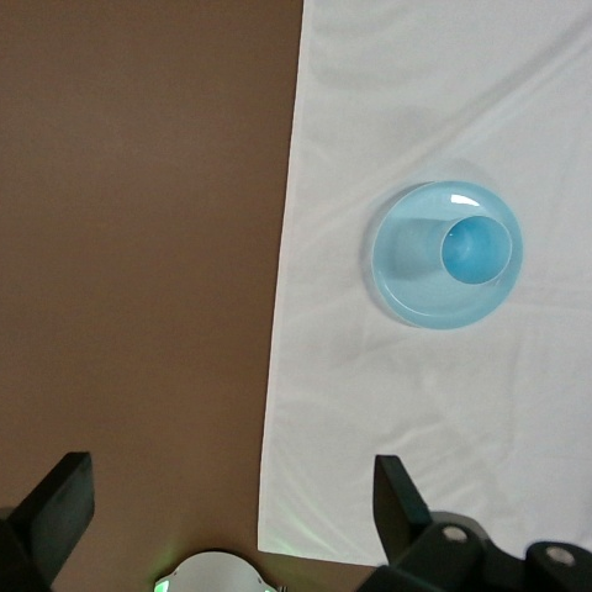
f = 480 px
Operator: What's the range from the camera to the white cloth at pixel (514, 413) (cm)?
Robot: It's roughly 64.0cm from the lens.
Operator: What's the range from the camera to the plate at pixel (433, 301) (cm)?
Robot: It's roughly 60.5cm from the lens.
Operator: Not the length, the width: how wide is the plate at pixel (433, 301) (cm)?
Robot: Something like 18.7cm.
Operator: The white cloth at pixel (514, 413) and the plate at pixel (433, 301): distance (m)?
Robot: Just about 0.198m.
